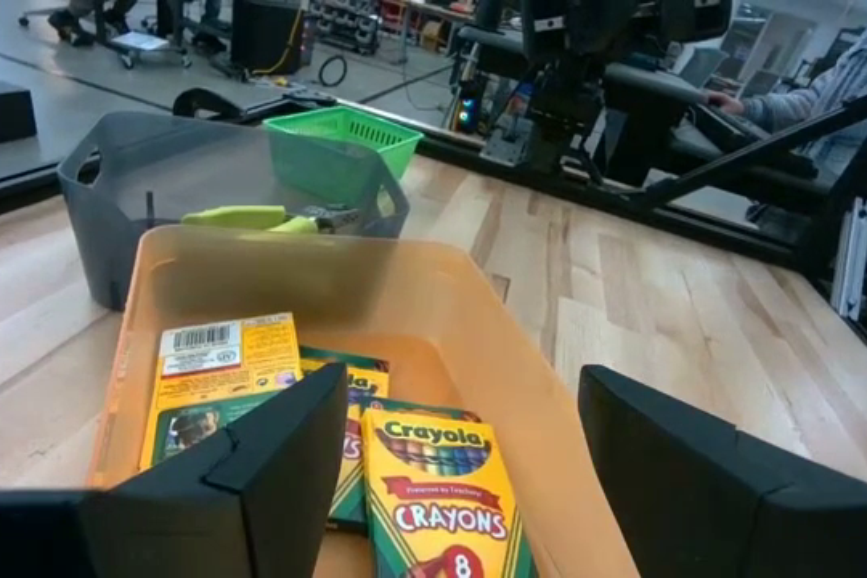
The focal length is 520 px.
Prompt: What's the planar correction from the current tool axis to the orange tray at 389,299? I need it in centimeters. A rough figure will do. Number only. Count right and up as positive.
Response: (-3, -7)

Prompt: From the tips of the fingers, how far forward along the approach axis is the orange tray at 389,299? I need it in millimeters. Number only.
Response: 238

